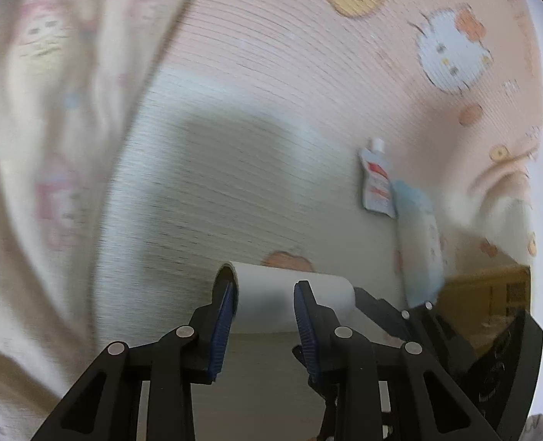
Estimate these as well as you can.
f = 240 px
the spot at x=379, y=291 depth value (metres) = 0.245
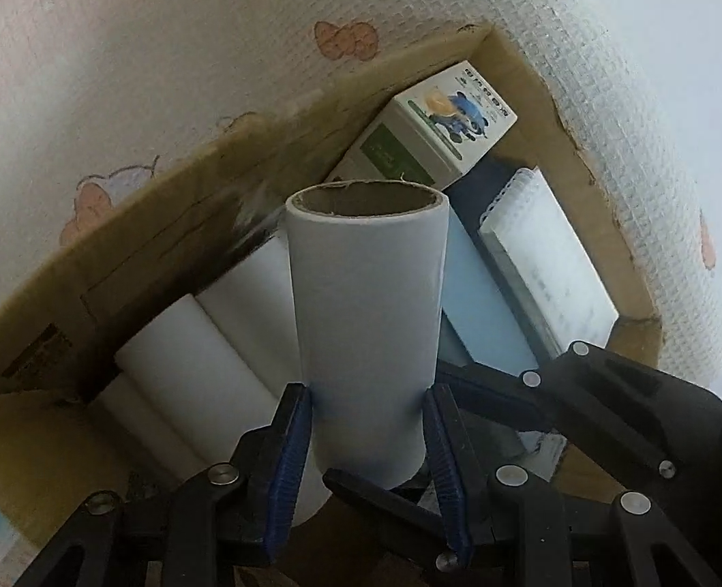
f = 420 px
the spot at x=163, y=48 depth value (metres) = 0.291
